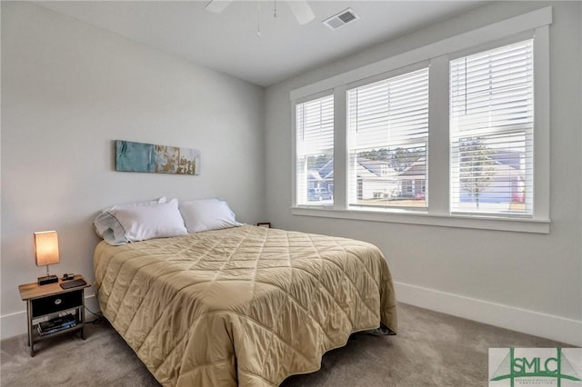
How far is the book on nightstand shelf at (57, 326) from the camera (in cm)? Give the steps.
Endpoints: (37, 330), (76, 318)
Physical size ≈ 31.5 cm
Size in the image = √((76 - 37)² + (330 - 318)²) = 41 px
Focal length ≈ 280 px
Depth = focal length · physical size / size in the image = 280 · 31.5 / 41 = 215.1 cm
